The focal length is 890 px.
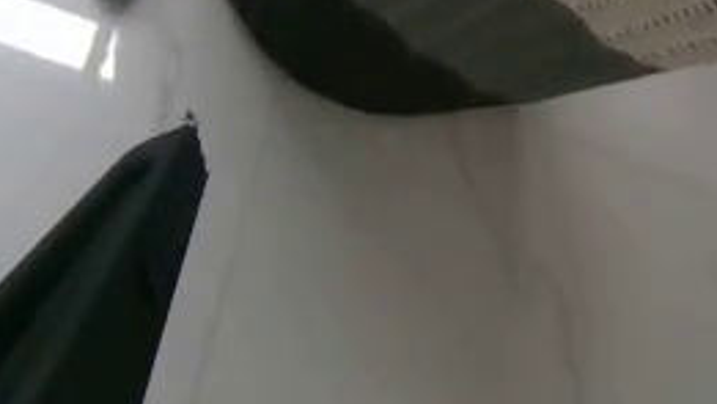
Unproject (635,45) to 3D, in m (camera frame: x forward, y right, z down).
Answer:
(0.581, 0.186, -0.105)

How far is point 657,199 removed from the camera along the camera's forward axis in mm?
965

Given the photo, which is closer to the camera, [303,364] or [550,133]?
[303,364]

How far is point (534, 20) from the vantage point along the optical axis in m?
0.61

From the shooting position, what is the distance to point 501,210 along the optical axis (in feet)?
2.92

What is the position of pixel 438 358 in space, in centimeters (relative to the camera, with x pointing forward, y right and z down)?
(83.4, 7.6, 14.5)

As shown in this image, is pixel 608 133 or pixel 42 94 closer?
pixel 42 94

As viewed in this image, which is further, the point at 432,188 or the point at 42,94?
the point at 432,188

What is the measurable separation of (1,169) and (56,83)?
8.2 centimetres

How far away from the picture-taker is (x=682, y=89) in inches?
39.89

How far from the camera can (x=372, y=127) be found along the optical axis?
85.8 cm

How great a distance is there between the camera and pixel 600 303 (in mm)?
909

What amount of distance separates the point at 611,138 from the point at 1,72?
0.60 meters

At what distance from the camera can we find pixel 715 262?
976 mm

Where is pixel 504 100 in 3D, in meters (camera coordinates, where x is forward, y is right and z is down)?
(0.742, 0.123, -0.086)

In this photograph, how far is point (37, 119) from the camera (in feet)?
2.47

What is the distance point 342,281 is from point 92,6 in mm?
318

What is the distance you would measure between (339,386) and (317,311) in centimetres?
6.7

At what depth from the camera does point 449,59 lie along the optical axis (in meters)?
0.69

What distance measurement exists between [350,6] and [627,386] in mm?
488

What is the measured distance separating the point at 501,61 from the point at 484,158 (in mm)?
234
